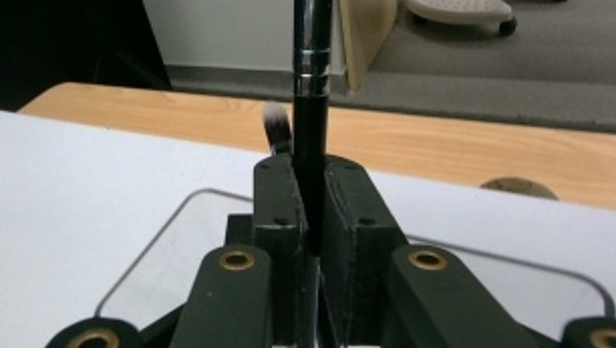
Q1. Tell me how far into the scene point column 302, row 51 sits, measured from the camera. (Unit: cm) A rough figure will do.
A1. It's about 9 cm away.

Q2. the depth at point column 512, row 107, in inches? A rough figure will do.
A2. Somewhere near 52 in.

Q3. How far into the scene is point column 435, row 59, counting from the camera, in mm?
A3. About 1575 mm from the camera.

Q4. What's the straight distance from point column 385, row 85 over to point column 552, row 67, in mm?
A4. It comes to 509 mm.

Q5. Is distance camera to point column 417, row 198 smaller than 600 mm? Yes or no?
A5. yes

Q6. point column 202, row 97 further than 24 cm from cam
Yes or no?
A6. yes

